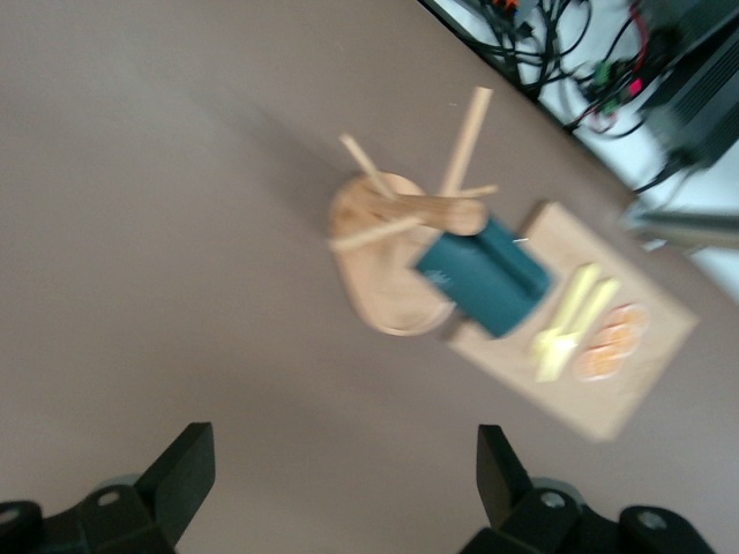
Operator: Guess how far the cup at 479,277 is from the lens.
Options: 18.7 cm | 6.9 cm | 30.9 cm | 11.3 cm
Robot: 30.9 cm
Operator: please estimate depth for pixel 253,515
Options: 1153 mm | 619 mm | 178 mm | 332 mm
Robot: 619 mm
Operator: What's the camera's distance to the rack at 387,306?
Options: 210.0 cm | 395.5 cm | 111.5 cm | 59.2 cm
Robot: 59.2 cm
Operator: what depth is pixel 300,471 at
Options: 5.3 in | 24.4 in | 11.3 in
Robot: 24.4 in
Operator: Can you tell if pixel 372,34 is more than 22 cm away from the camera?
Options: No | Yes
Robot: Yes
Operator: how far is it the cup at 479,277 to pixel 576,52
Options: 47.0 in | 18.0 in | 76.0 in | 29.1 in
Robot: 18.0 in
